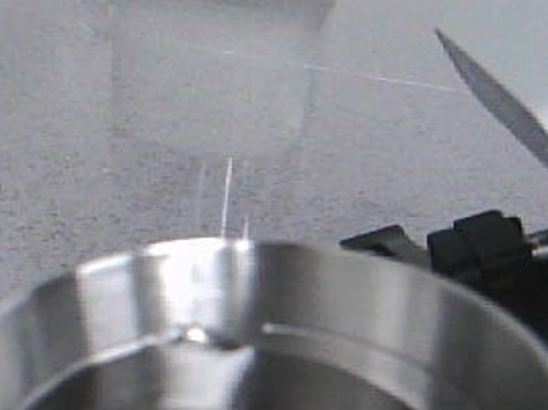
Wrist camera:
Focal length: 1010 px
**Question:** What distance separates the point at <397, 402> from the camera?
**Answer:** 97 millimeters

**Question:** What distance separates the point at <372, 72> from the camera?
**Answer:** 735 millimeters

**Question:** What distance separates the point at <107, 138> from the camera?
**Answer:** 556 millimeters

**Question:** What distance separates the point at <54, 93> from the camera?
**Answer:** 612 millimeters

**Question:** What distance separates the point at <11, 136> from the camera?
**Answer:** 540 millimeters

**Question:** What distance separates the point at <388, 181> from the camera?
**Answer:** 555 millimeters

